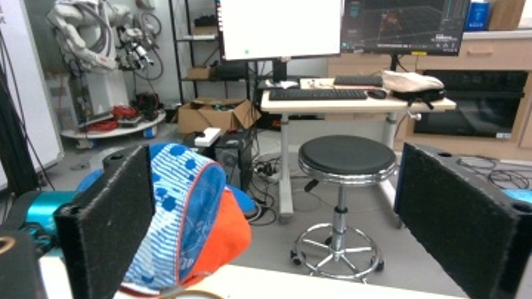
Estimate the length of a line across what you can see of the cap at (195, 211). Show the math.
Real size ~ 10.9 cm
Edge pixels: (181, 285), (206, 158)
Size in pixels = sqrt((206 - 181)**2 + (285 - 158)**2) = 129 px
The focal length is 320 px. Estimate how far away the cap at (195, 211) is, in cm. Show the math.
Depth = focal length * real size / size in pixels = 320 * 10.9 / 129 = 27.0 cm
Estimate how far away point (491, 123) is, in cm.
220.8
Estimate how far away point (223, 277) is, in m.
0.50
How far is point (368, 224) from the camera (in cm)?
163.7
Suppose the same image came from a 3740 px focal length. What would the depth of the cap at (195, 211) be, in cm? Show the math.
Depth = focal length * real size / size in pixels = 3740 * 10.9 / 129 = 316.0 cm
